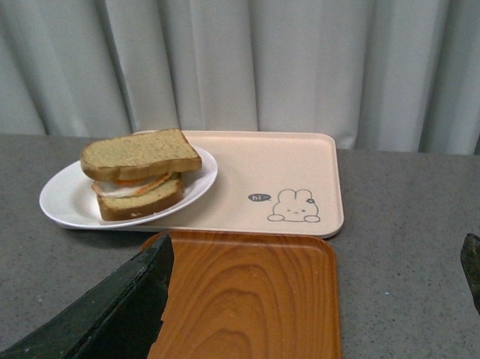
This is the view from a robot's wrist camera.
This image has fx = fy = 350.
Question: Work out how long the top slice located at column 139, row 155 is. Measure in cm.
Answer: Roughly 13.8 centimetres.

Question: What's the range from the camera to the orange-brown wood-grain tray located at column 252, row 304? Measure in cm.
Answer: Around 34.7 centimetres.

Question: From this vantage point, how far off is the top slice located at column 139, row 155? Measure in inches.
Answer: 17.5 inches or so.

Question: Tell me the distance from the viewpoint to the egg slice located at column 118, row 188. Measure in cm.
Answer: Approximately 43.6 centimetres.

